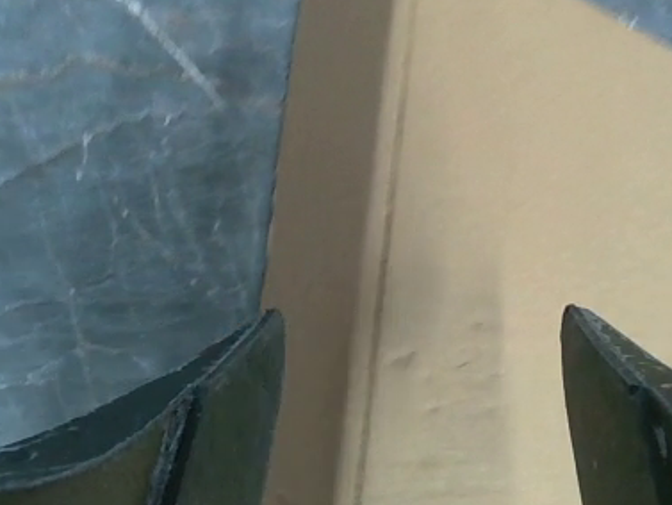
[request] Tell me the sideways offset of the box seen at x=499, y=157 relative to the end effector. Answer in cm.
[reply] Probably 2.1 centimeters right.
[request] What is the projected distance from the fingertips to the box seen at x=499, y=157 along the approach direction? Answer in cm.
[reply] 5.6 centimeters in the pointing direction.
